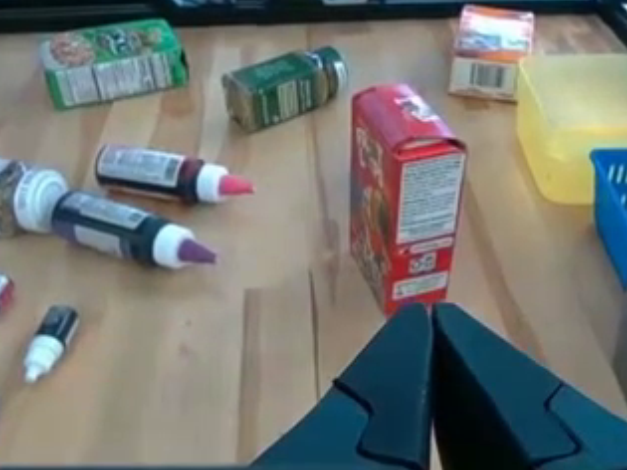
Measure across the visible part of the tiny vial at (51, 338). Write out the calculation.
Real size ≈ 4.8 cm
Opposite edges: (29, 380), (69, 306)
Size in pixels = √((69 - 29)² + (380 - 306)²) = 84 px
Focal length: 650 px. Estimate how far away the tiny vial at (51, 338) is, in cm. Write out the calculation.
Depth = focal length · real size / size in pixels = 650 · 4.8 / 84 = 37.1 cm
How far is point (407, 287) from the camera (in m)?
0.398
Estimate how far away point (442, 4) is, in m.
0.751
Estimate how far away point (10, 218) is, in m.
0.448
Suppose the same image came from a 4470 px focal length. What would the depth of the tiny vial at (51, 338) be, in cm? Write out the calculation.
Depth = focal length · real size / size in pixels = 4470 · 4.8 / 84 = 255.4 cm
